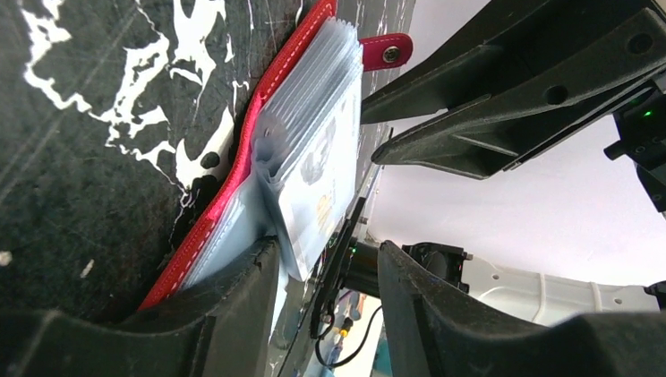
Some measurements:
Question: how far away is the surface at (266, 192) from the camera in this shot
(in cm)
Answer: 12.1

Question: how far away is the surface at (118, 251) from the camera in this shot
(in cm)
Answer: 7.8

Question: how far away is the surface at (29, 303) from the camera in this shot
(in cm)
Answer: 6.1

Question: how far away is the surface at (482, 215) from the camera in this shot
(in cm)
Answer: 73.3

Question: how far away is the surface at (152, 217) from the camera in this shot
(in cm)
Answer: 8.7

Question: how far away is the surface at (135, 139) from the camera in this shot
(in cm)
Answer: 7.5

